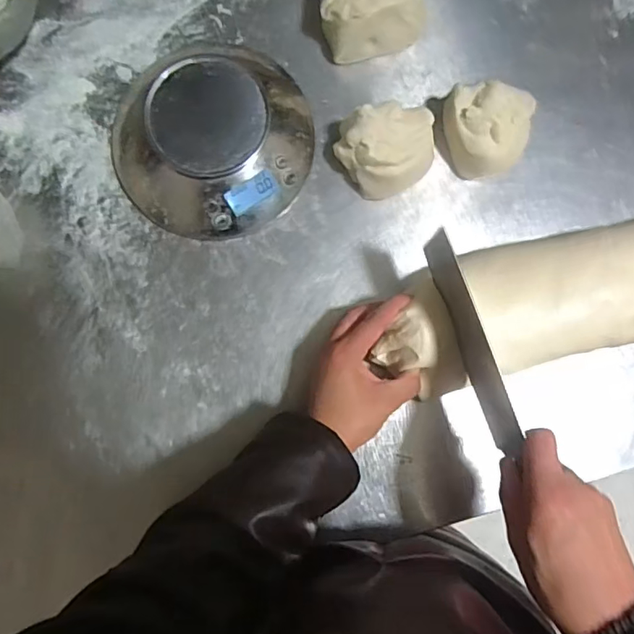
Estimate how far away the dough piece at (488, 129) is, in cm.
50.7
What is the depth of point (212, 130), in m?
0.470
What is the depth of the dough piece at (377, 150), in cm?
50.5
